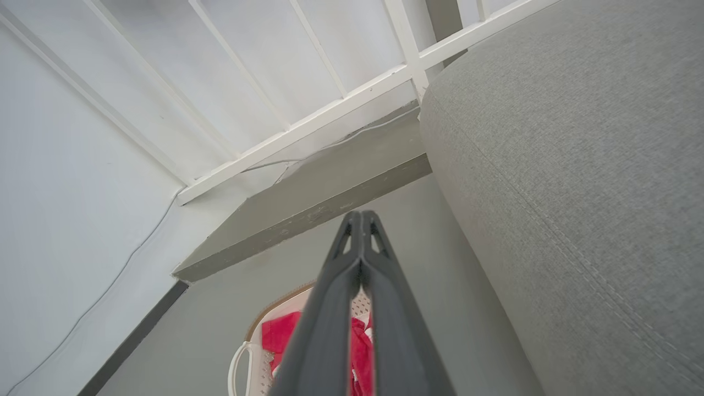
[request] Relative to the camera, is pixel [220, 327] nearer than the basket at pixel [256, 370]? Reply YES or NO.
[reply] NO
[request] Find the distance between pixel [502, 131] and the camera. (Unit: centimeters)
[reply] Approximately 26.5 centimeters.
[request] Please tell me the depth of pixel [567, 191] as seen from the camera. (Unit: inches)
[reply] I'd say 7.4 inches.
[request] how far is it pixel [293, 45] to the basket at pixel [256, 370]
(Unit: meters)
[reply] Roughly 0.902 meters in a straight line.
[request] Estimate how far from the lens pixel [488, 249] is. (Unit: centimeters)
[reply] Maybe 28.0 centimeters.
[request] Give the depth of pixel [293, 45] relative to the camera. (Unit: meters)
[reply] Roughly 0.876 meters.
